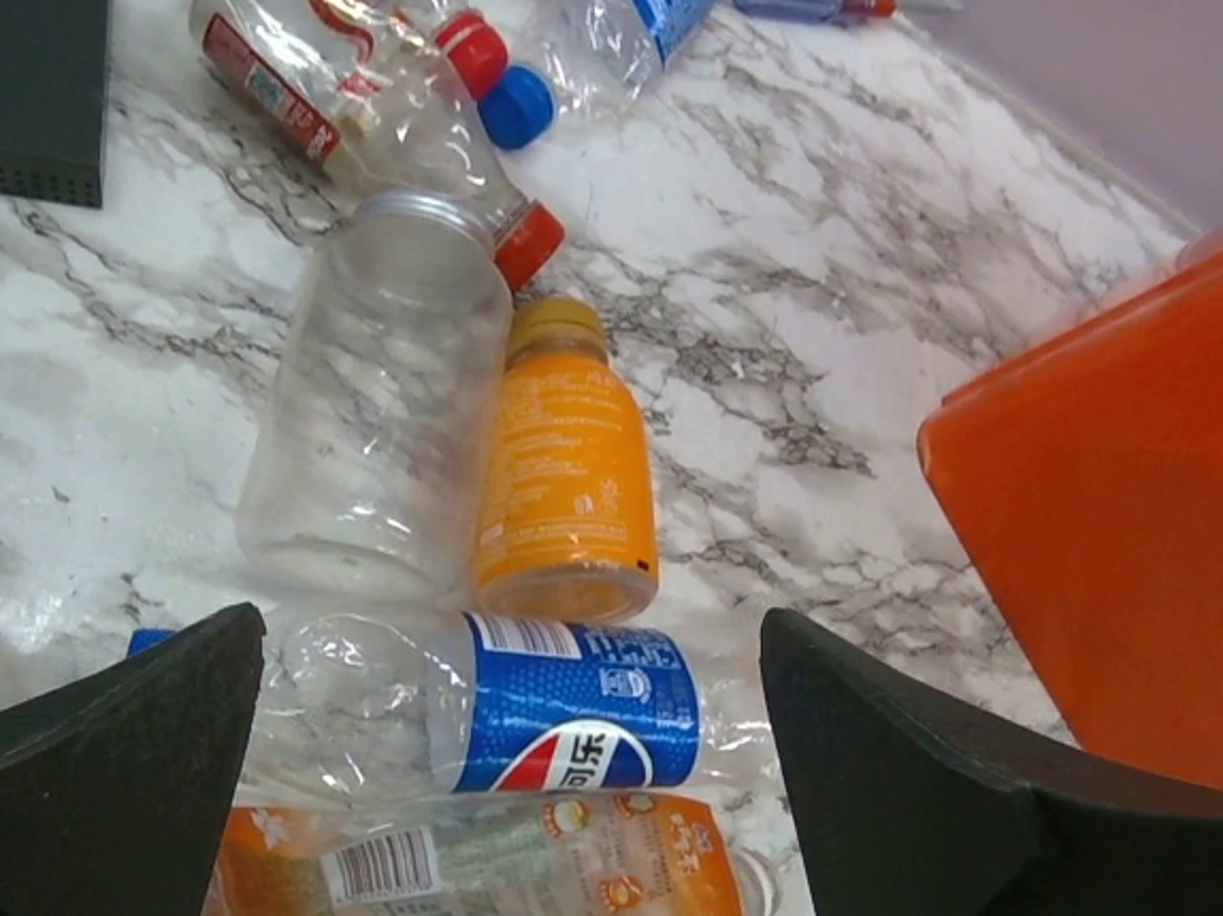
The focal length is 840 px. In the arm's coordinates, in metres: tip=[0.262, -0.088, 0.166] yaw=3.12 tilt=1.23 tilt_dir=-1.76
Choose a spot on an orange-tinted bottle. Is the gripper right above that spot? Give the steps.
Orange-tinted bottle: pixel (567, 512)
Where the gripper would land: (365, 692)
Gap right in the picture ≈ 0.058 m
Gap up in the picture ≈ 0.059 m
Picture right, in the arm's axes = (cos(yaw), sin(yaw)) = (cos(3.12), sin(3.12)) = (-1.000, 0.022)
Picture up, in the arm's axes = (-sin(yaw), cos(yaw)) = (-0.022, -1.000)
Move = gap right × picture right + gap up × picture up = 0.058 × (-1.000, 0.022) + 0.059 × (-0.022, -1.000) = (-0.059, -0.058) m
Target = tip + move = (0.262, -0.088) + (-0.059, -0.058) = (0.203, -0.146) m
Length of the move = √((-0.059)² + (-0.058)²) = 0.083 m
Lined up (within 0.02 m)? 0.083 ≥ 0.02, so no
